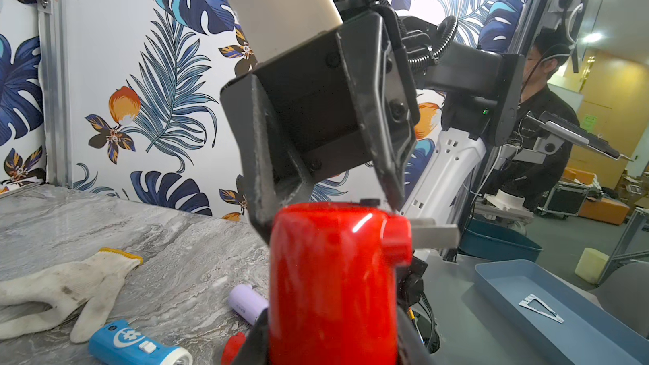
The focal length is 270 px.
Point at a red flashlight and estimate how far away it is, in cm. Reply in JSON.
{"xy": [331, 270], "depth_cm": 6.4}
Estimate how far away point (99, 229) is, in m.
0.515
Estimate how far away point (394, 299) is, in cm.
7.3
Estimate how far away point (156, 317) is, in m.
0.380
